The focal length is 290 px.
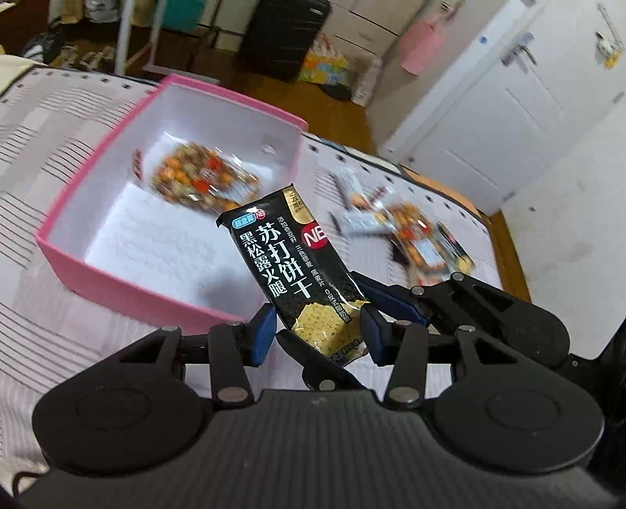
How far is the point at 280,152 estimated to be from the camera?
410 mm

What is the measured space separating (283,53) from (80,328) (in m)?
1.505

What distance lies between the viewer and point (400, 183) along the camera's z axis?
0.577m

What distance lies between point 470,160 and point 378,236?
4.223ft

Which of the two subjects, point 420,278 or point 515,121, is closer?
point 420,278

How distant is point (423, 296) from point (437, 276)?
32.3 centimetres

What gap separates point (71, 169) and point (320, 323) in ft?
1.245

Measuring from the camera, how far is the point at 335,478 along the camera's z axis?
39 millimetres

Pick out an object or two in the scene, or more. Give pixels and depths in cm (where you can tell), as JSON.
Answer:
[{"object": "mixed-nut packet", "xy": [199, 176], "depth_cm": 34.4}, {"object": "black soda-cracker packet", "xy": [297, 270], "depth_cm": 15.1}, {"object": "pink box", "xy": [74, 255]}]

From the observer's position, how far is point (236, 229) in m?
0.158

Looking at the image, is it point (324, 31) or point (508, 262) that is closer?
point (324, 31)

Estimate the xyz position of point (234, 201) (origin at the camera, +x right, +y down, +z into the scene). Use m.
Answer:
(-0.102, -0.051, 0.352)

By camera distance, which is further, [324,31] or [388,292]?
[324,31]

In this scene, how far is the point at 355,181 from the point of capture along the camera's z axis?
0.479 metres

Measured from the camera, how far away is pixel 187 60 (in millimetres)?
1094

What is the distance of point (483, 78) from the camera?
3.291 ft

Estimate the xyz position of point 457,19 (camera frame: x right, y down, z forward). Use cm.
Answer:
(66.7, -105.3, 95.5)

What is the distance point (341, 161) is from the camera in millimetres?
530
